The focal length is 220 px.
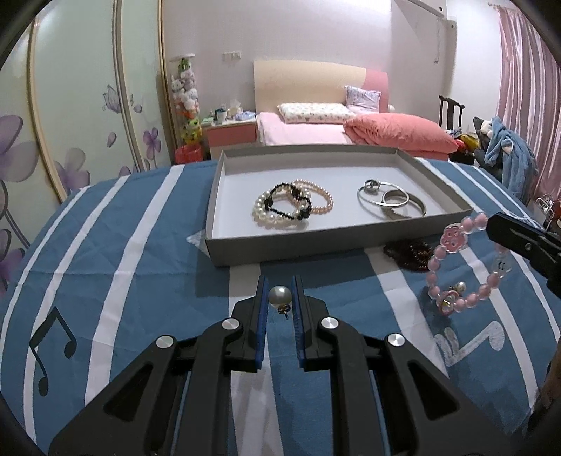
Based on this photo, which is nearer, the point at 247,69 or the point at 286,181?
the point at 286,181

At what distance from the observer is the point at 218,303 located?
0.524 feet

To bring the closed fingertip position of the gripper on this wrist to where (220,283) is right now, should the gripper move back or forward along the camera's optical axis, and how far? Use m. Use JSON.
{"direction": "forward", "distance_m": 0.044}

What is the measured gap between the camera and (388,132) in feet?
3.344

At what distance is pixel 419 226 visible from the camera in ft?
0.634

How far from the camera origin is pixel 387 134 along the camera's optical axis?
101.8cm

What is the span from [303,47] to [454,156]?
192.2 cm

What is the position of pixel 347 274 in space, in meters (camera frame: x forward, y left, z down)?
(0.181, -0.059, 0.041)

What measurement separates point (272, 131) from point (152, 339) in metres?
1.553

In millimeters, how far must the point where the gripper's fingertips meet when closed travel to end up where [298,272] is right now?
56

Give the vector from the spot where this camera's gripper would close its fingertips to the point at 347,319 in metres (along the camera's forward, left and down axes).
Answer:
(0.018, -0.052, 0.035)

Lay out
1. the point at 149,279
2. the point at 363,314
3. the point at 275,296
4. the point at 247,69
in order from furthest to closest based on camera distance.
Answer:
the point at 247,69 → the point at 149,279 → the point at 363,314 → the point at 275,296

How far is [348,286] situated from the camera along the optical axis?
171 mm

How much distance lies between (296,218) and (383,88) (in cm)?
248.2

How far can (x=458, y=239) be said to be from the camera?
0.422ft

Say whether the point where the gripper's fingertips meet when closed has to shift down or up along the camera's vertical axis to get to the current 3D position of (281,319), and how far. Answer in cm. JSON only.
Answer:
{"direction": "down", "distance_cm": 3.3}

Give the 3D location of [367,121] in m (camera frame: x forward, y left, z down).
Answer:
(1.137, -0.538, -0.649)

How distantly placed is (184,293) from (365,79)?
2.489 metres

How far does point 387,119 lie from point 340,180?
1.148 meters

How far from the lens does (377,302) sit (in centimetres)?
15.7

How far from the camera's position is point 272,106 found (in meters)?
1.873

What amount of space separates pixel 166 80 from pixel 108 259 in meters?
2.129

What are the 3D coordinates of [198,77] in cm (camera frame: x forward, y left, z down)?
(160.8, 78.6, -144.5)

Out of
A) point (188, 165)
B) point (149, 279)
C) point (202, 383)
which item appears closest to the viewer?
point (202, 383)

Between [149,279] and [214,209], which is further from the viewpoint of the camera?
[214,209]

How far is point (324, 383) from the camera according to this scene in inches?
4.40

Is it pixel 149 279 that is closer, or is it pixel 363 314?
pixel 363 314
